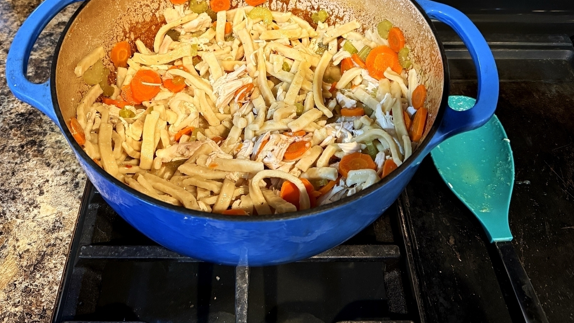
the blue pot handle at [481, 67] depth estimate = 44 cm
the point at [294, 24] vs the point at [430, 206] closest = The point at [430, 206]
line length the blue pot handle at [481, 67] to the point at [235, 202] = 21 cm
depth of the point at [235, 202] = 47 cm
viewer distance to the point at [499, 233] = 48 cm
